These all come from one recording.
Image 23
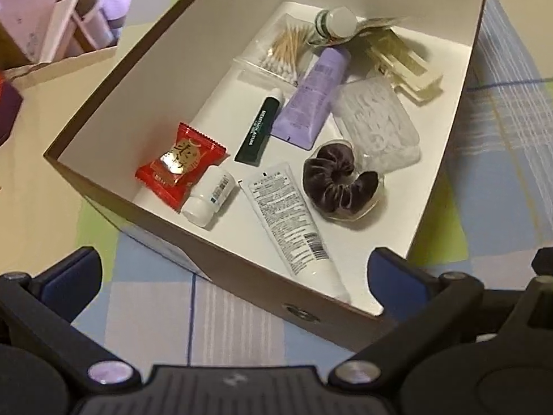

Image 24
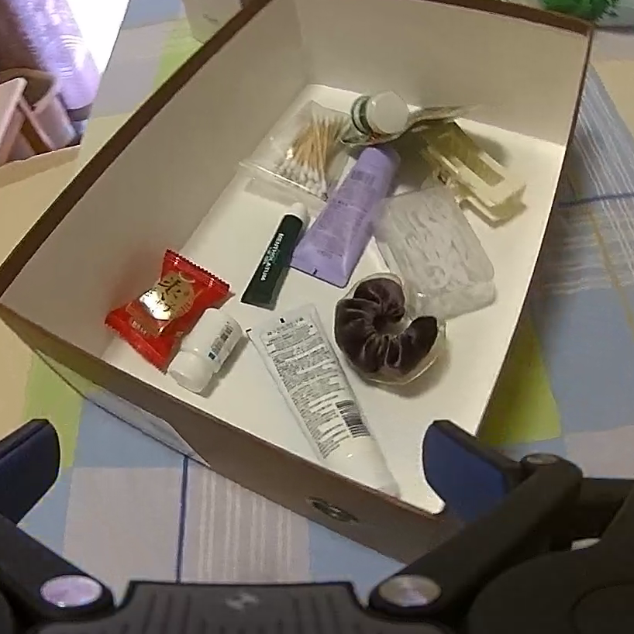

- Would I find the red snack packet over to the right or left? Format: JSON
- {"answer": "left"}
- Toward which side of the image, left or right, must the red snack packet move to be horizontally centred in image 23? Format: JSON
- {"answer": "right"}
